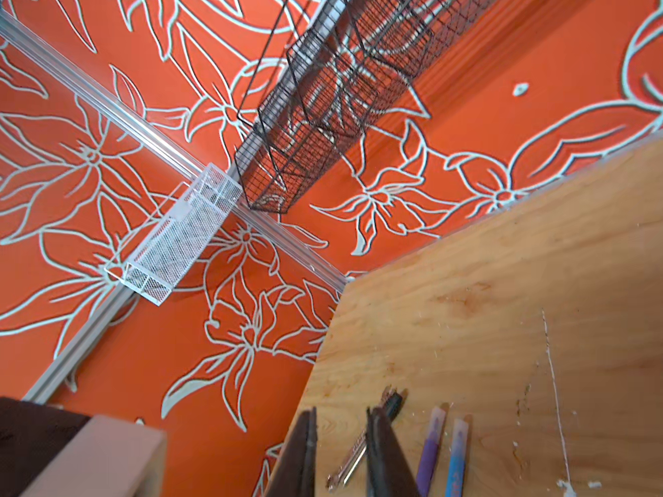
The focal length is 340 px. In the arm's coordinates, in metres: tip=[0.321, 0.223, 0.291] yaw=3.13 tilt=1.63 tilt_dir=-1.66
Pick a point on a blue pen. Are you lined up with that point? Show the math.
Blue pen: at (459, 439)
Spot straight below the gripper: below the image
Error right in the image ~ -0.110 m
Error up in the image ~ 0.200 m
Image right, in the arm's axes = (cos(yaw), sin(yaw)) = (cos(3.13), sin(3.13)) = (-1.000, 0.012)
Image up, in the arm's axes = (-sin(yaw), cos(yaw)) = (-0.012, -1.000)
Move = error right * image right + error up * image up = -0.110 * (-1.000, 0.012) + 0.200 * (-0.012, -1.000) = (0.108, -0.201) m
Goal = tip + move = (0.321, 0.223) + (0.108, -0.201) = (0.429, 0.022) m
Distance to move = sqrt(0.108**2 + (-0.201)**2) = 0.228 m
Lined up (within 0.02 m)? 0.228 >= 0.02, so no
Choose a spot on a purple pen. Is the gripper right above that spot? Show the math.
Purple pen: at (429, 455)
Spot straight below the gripper: below the image
Error right in the image ~ -0.154 m
Error up in the image ~ 0.206 m
Image right, in the arm's axes = (cos(yaw), sin(yaw)) = (cos(3.13), sin(3.13)) = (-1.000, 0.012)
Image up, in the arm's axes = (-sin(yaw), cos(yaw)) = (-0.012, -1.000)
Move = error right * image right + error up * image up = -0.154 * (-1.000, 0.012) + 0.206 * (-0.012, -1.000) = (0.152, -0.208) m
Goal = tip + move = (0.321, 0.223) + (0.152, -0.208) = (0.473, 0.015) m
Distance to move = sqrt(0.152**2 + (-0.208)**2) = 0.258 m
Lined up (within 0.02 m)? 0.258 >= 0.02, so no
